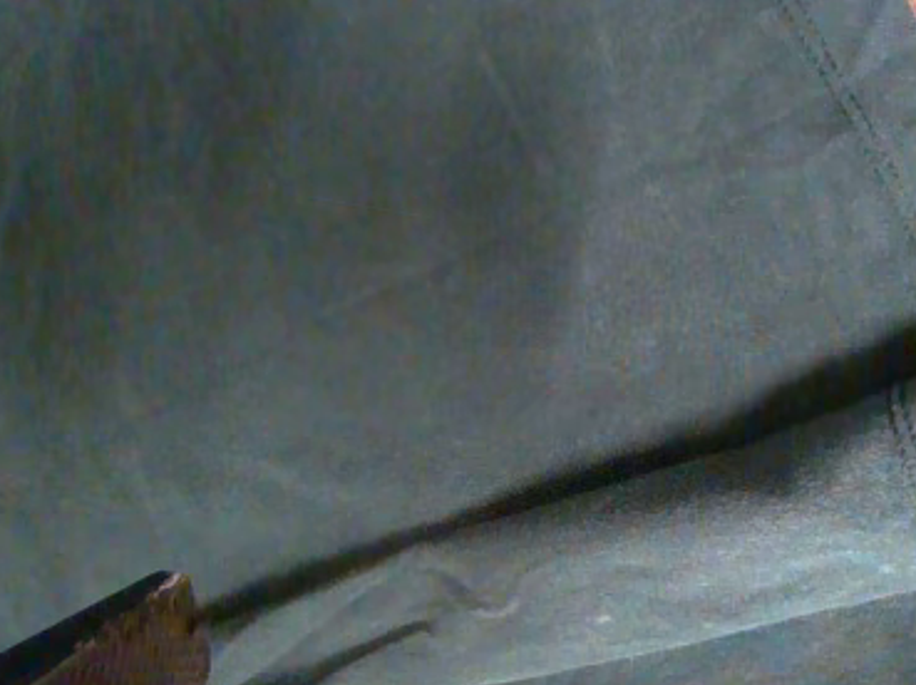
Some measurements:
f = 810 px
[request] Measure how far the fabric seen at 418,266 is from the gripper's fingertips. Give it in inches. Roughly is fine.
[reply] The gap is 6 inches.
